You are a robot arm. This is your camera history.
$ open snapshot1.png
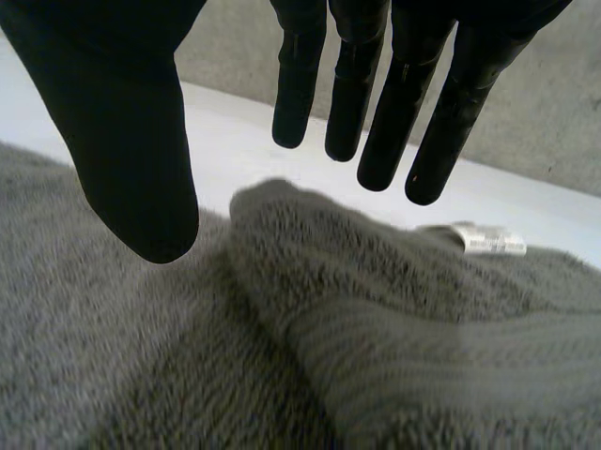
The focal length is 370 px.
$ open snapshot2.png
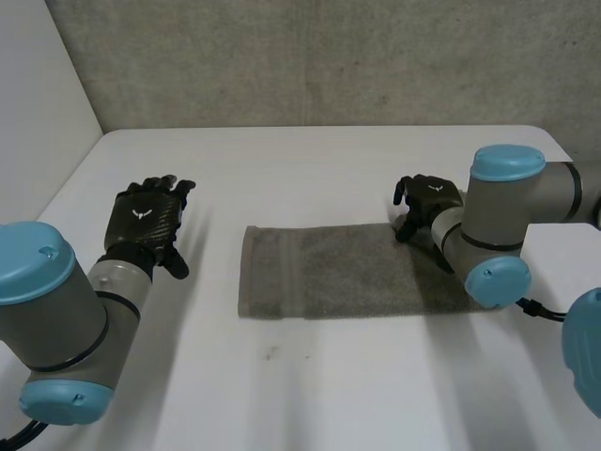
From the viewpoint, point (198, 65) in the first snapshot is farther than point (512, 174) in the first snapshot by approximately 11.6 cm.
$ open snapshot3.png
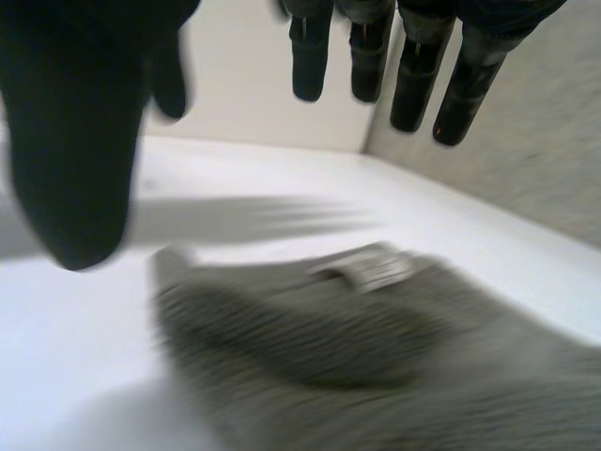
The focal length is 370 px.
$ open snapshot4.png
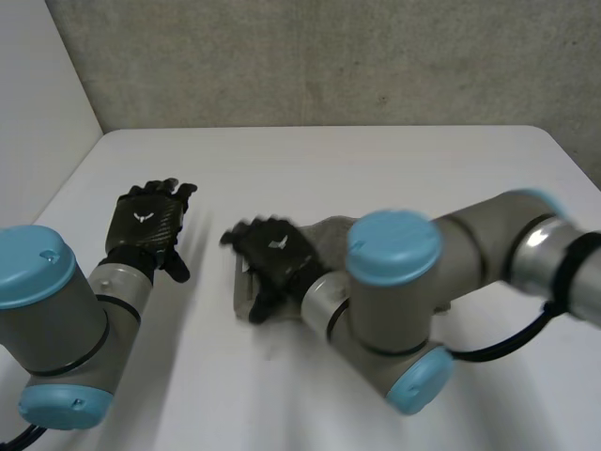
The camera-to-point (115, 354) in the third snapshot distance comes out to 17.0 cm.
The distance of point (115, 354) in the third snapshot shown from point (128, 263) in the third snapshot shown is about 7.9 cm.
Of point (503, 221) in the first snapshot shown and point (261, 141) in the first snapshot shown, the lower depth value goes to point (503, 221) in the first snapshot shown.
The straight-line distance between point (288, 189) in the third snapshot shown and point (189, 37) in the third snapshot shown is 30.7 cm.
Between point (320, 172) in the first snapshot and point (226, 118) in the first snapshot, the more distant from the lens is point (226, 118) in the first snapshot.
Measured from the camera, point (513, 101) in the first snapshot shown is 47.0 cm away.
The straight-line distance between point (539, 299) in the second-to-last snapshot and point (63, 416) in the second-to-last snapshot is 34.8 cm.
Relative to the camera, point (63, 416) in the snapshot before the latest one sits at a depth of 14.0 cm.
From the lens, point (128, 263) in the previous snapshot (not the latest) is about 23.7 cm away.
